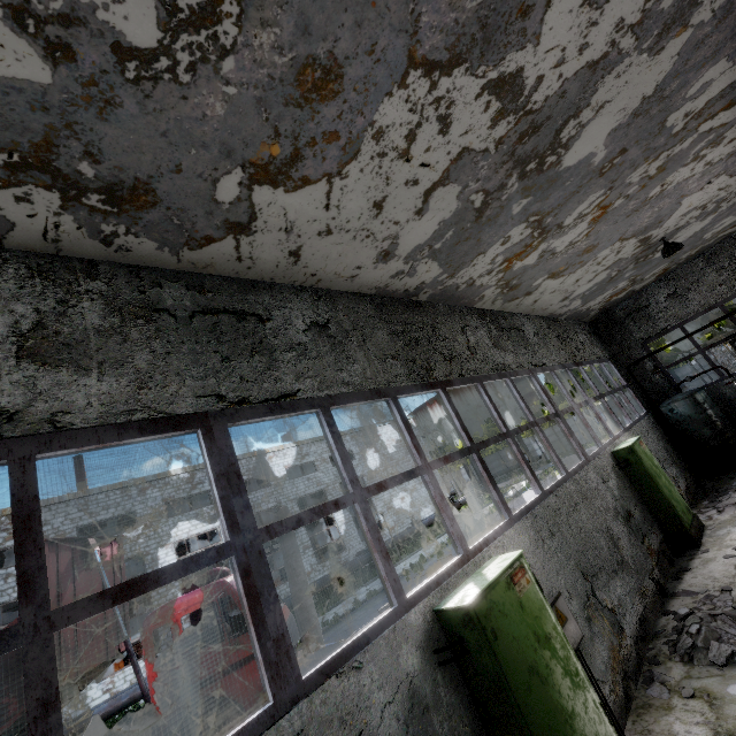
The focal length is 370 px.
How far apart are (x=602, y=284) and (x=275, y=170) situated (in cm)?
1178

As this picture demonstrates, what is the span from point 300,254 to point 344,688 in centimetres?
458

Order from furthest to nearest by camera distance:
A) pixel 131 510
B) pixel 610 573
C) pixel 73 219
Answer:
pixel 131 510
pixel 610 573
pixel 73 219

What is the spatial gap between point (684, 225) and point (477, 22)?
10.4m

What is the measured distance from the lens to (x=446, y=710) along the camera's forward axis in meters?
3.44

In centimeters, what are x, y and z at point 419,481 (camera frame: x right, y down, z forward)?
(534, 1181, 3838)

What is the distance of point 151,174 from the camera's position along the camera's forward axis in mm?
3205

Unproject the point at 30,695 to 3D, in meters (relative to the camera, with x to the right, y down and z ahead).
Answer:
(-1.93, 1.87, 2.10)

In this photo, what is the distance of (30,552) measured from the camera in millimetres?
2396

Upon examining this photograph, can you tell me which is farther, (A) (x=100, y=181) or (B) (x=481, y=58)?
(B) (x=481, y=58)

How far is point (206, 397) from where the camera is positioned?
364 cm

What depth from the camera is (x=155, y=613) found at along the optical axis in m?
7.29

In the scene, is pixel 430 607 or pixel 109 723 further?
pixel 109 723

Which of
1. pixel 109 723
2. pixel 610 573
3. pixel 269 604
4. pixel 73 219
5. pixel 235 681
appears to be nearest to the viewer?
pixel 269 604

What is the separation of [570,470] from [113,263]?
8465 mm

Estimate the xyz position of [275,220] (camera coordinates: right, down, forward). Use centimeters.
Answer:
(-106, -169, 420)

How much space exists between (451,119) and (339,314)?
2841 millimetres

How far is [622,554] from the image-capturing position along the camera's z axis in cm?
698

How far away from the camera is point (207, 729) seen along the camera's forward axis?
6961mm

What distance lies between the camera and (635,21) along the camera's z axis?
3.83 meters

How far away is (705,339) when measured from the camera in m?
39.1

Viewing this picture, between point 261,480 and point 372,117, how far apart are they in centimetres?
4055

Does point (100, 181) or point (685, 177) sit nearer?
point (100, 181)
